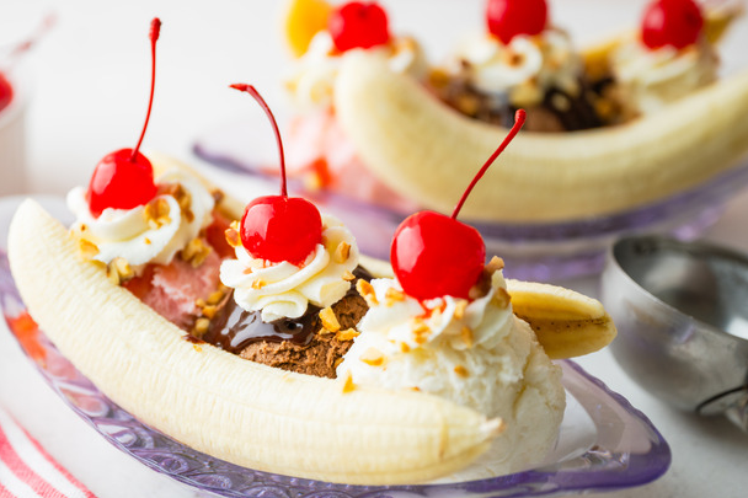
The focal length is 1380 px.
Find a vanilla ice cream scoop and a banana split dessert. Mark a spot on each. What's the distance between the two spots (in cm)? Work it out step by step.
Vanilla ice cream scoop: at (463, 367), depth ≈ 34.9 cm
Banana split dessert: at (278, 315), depth ≈ 37.5 cm
Offset in the image plane ≈ 4.8 cm
Depth offset = 37.5 − 34.9 = 2.6 cm
Straight-line distance = √(offset in the image plane² + depth offset²) = √(4.8² + 2.6²) = 5.5 cm
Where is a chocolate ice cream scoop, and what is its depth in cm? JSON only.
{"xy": [290, 335], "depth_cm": 37.6}
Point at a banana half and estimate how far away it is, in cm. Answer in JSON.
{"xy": [549, 315], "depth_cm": 37.6}
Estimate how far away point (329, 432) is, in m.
0.348
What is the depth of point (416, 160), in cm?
47.3
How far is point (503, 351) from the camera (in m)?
0.354
